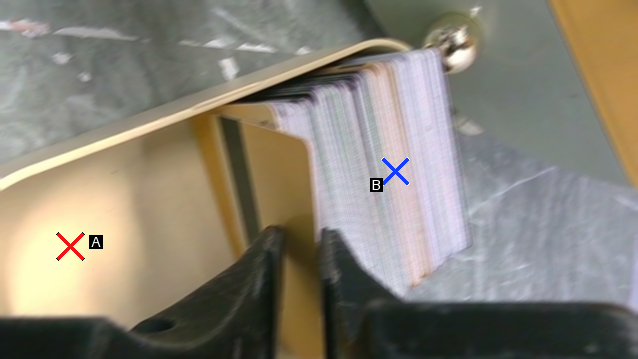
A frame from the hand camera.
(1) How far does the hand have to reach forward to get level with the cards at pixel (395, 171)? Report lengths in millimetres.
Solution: 27
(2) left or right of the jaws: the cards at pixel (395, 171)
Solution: right
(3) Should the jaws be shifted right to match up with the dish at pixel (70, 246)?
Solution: No.
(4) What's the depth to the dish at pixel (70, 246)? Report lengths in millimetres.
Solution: 156
